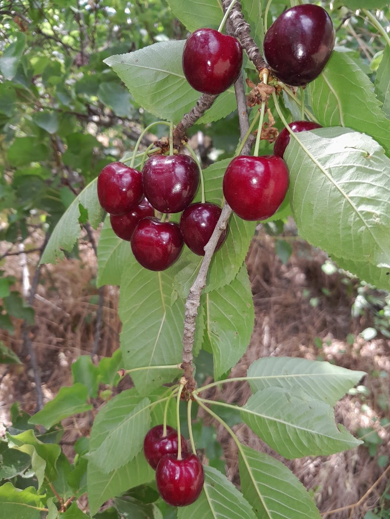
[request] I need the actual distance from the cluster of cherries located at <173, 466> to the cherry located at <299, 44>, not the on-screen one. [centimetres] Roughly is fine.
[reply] 16cm
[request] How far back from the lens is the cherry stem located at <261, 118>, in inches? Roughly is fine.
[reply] 7in
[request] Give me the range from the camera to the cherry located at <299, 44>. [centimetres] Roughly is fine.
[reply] 17cm
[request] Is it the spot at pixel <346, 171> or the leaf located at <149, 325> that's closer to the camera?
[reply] the spot at pixel <346, 171>
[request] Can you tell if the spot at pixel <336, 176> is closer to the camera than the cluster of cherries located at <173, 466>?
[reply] yes
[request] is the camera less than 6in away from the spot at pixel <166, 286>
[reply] no
